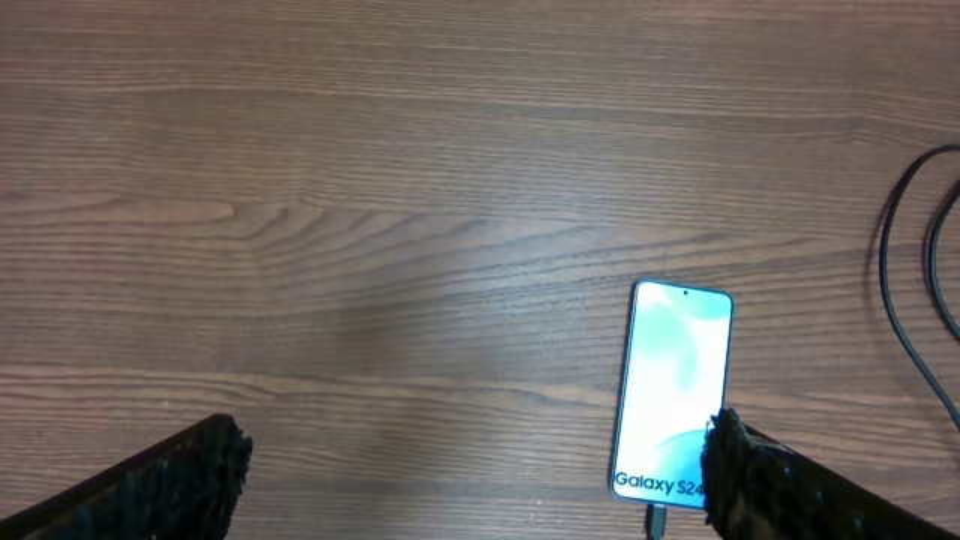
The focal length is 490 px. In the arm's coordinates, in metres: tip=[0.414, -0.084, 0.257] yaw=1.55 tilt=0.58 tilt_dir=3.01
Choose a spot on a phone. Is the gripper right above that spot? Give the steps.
Phone: at (681, 320)
Where the gripper would land: (452, 361)
Gap right in the picture ~ 0.168 m
Gap up in the picture ~ 0.031 m
Picture right, in the arm's axes = (cos(yaw), sin(yaw)) = (cos(1.55), sin(1.55)) = (0.021, 1.000)
Picture up, in the arm's axes = (-sin(yaw), cos(yaw)) = (-1.000, 0.021)
Move = gap right * picture right + gap up * picture up = 0.168 * (0.021, 1.000) + 0.031 * (-1.000, 0.021) = (-0.027, 0.169) m
New position = tip + move = (0.414, -0.084) + (-0.027, 0.169) = (0.387, 0.085) m
Length of the move = sqrt((-0.027)**2 + 0.169**2) = 0.171 m
Lined up (within 0.02 m)? 0.171 >= 0.02, so no
